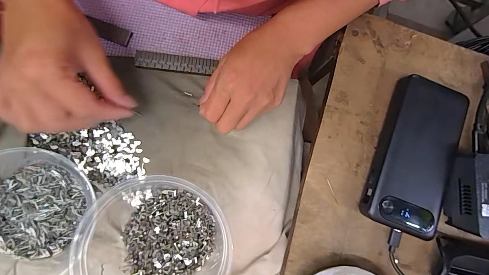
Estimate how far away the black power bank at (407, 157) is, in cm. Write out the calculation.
Endpoints: (437, 83), (394, 229)
True size ≈ 15.6 cm
Apparent size = sqrt((437 - 394)^2 + (229 - 83)^2) = 152 px
Focal length ≈ 270 px
Depth = focal length * true size / apparent size = 270 * 15.6 / 152 = 27.7 cm
